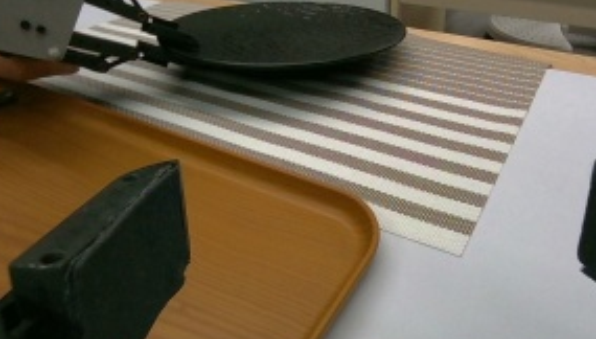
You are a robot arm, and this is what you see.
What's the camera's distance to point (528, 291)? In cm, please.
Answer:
Approximately 18.9 cm.
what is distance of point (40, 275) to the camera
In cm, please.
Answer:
Approximately 6.5 cm.
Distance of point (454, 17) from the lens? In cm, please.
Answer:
Approximately 196.4 cm.
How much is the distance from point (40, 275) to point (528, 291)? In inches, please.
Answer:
Approximately 7.3 in.
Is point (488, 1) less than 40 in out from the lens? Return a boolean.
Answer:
False
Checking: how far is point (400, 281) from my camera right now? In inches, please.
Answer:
Approximately 7.9 in.
